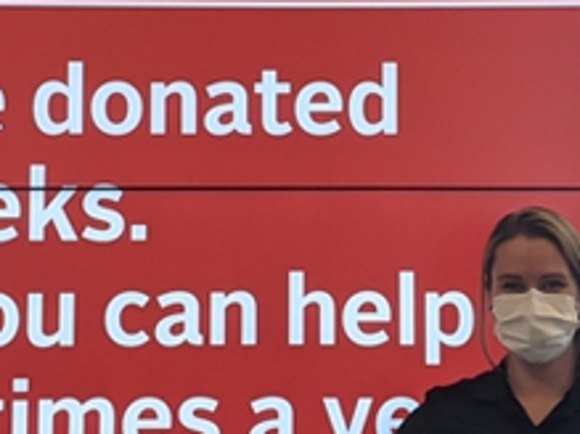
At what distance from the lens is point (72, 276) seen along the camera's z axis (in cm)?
214

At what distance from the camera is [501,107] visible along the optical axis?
84.2 inches

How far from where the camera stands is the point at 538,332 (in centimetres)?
153

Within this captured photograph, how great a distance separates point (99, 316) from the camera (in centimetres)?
213

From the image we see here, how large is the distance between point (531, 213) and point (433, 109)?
24.0 inches

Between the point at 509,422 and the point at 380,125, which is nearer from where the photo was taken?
the point at 509,422

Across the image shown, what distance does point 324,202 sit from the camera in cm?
214

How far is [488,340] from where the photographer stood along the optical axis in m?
2.09

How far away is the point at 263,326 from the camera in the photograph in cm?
212

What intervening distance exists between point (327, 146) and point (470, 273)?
14.6 inches

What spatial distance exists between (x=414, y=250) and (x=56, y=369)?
2.37ft

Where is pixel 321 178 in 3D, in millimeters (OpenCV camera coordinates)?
(63, -74, 2151)

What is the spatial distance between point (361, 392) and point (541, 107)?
653mm

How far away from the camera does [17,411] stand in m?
2.11

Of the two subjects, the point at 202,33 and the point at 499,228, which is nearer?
the point at 499,228

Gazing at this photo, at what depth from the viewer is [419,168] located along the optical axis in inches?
84.2

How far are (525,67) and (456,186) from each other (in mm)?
269

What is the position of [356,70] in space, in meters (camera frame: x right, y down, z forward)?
(0.13, -0.29, 2.17)

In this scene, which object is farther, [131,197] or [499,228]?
[131,197]

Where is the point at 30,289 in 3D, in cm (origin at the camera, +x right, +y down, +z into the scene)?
(-50, 14, 214)

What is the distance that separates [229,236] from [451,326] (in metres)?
0.46
